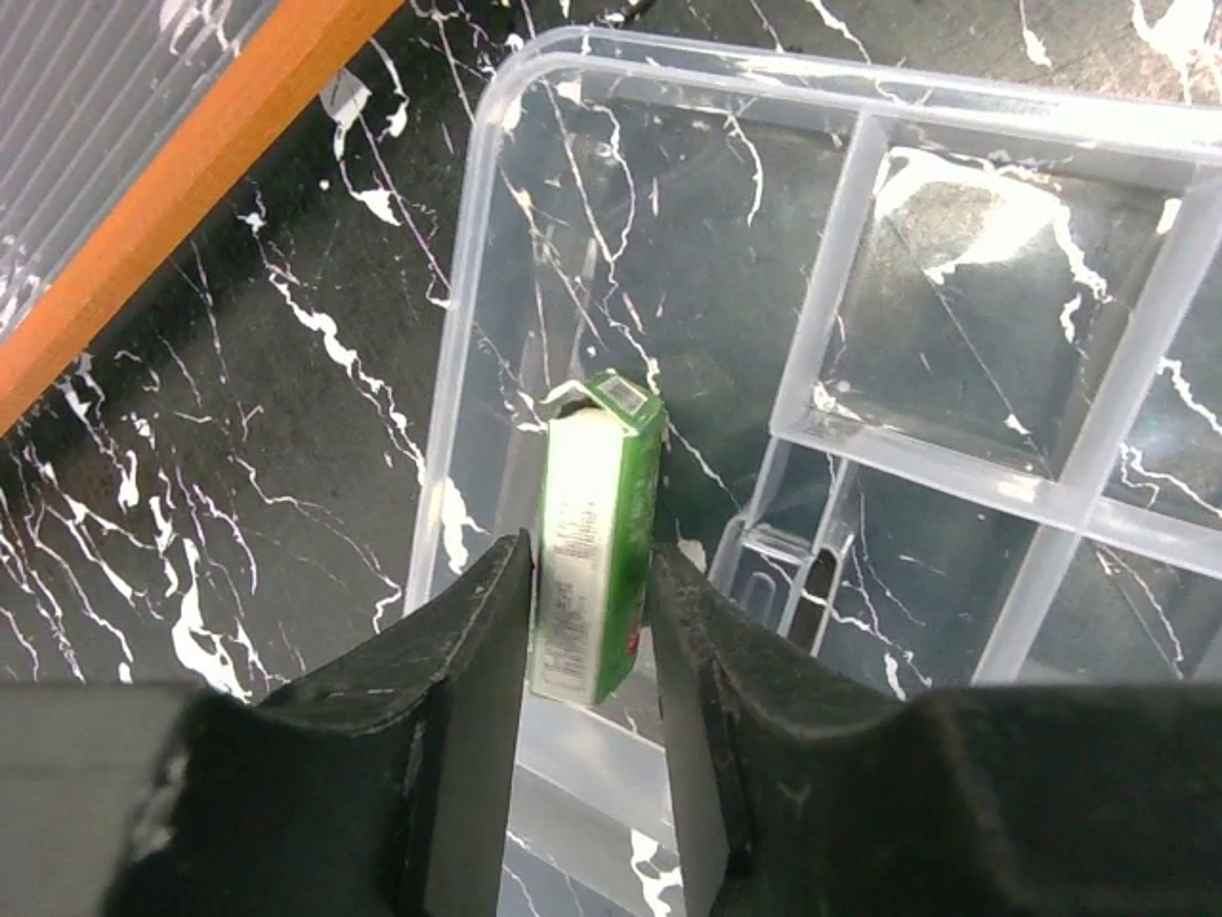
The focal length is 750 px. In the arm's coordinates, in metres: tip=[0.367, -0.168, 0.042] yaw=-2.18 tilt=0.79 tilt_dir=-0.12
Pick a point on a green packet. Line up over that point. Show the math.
Green packet: at (608, 421)
Where the gripper would land: (592, 555)
Gap right in the picture ≈ 0.001 m
Gap up in the picture ≈ 0.027 m
Picture right, in the arm's axes = (cos(yaw), sin(yaw)) = (cos(-2.18), sin(-2.18)) = (-0.572, -0.820)
Picture up, in the arm's axes = (-sin(yaw), cos(yaw)) = (0.820, -0.572)
Move = gap right × picture right + gap up × picture up = 0.001 × (-0.572, -0.820) + 0.027 × (0.820, -0.572) = (0.022, -0.016) m
Target = tip + move = (0.367, -0.168) + (0.022, -0.016) = (0.389, -0.184) m
Length of the move = √(0.022² + (-0.016)²) = 0.027 m
Already lined up (within 0.02 m)? 0.027 ≥ 0.02, so no
